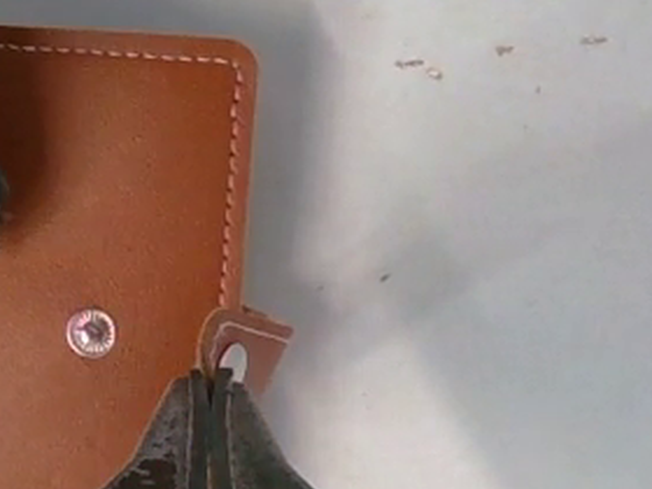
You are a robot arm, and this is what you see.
Find which of pixel 124,108 and pixel 185,390 lies farther from the camera.
1) pixel 124,108
2) pixel 185,390
Answer: 1
In this photo, does pixel 273,157 lie less than 9.7 cm from the point the shot was taken from?
1) No
2) Yes
Answer: 1
What depth does the camera see pixel 327,54 at?
1) 18.5 cm
2) 9.2 cm
3) 36.9 cm
Answer: 1
How far back from the lens is pixel 632,303?
1) 19.0 cm
2) 35.3 cm
Answer: 1
Need depth of pixel 201,201 from the camera.
1) 11.2 cm
2) 16.7 cm
Answer: 2
